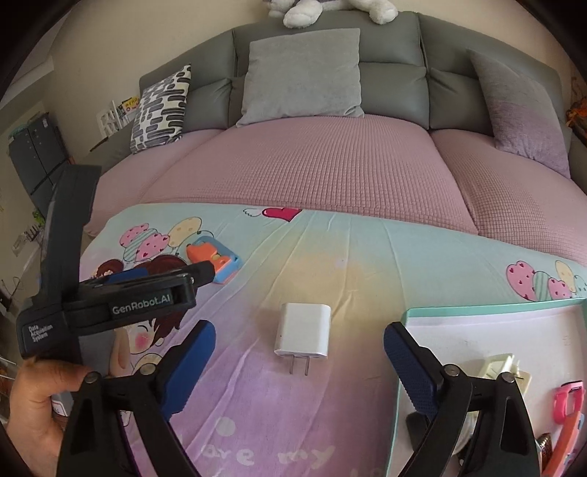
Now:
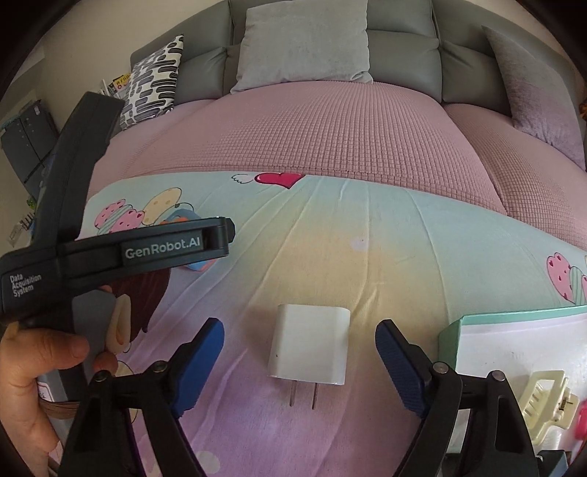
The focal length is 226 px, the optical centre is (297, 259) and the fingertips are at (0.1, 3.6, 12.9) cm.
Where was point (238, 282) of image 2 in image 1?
[252, 291]
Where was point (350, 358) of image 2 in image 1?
[332, 340]
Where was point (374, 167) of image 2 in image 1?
[358, 201]
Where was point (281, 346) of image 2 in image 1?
[283, 332]
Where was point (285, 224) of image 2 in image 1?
[286, 249]
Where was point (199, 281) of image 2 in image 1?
[222, 291]
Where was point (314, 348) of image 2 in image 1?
[306, 331]
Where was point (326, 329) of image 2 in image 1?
[314, 319]
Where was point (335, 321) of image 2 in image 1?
[320, 314]
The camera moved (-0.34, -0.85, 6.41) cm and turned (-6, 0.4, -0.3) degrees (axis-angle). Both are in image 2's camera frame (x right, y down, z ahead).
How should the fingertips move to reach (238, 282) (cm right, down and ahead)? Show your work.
Match in image 1: (252, 291)
Lens distortion: small
With the camera's turn undone = (252, 291) rotated by (6, -0.4, 0.3) degrees = (251, 267)
Disparity in y = 267 − 282 = -15 px
Pixels from centre = 267 − 259 = 8 px
Depth = (focal length × move down − pixels from centre × move ahead) / disparity = (226 × (-0.85) − 8 × 6.41) / (-15) = (-192.1 − 51.28) / (-15) = -243.38 / (-15) = 16.2 cm
Right of the camera = (x − centre x) × depth / focal length = (238 − 297) × 16.2 / 226 = -4.2 cm
Down from the camera = (y − centre y) × depth / focal length = (282 − 259) × 16.2 / 226 = 1.6 cm
From the fingertips = (right, down, depth) − fingertips = (-4.2, 1.6, 16.2) − (0.1, 3.6, 12.9) = (-4.3, -2.0, 3.3) cm
If I closed now, would that point be between the fingertips? no
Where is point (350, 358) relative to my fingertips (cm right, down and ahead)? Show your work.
Match in image 1: (332, 340)
Lens distortion: small
With the camera's turn undone = (332, 340) rotated by (6, -0.4, 0.3) degrees = (329, 314)
Disparity in y = 314 − 358 = -44 px
Pixels from centre = 314 − 259 = 55 px
Depth = (focal length × move down − pixels from centre × move ahead) / disparity = (226 × (-0.85) − 55 × 6.41) / (-44) = (-192.1 − 352.55) / (-44) = -544.65 / (-44) = 12.4 cm
Right of the camera ≈ 3.2 cm
Down from the camera ≈ 6.0 cm
From the fingertips = (right, down, depth) − fingertips = (3.2, 6.0, 12.4) − (0.1, 3.6, 12.9) = (3.1, 2.4, -0.5) cm
If I closed now, would that point be between the fingertips? no
